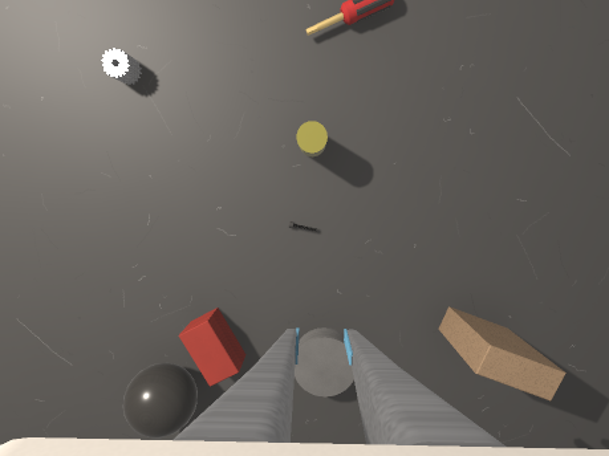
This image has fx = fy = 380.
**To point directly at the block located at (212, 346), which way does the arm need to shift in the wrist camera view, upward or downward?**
Down.

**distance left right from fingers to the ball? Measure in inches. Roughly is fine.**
5 inches to the left.

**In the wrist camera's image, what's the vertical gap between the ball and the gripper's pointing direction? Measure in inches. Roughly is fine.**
5 inches down.

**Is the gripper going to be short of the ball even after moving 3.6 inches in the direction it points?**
Yes.

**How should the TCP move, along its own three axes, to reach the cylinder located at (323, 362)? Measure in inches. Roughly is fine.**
0 inches to the right / 5 inches down / 8 inches forward.

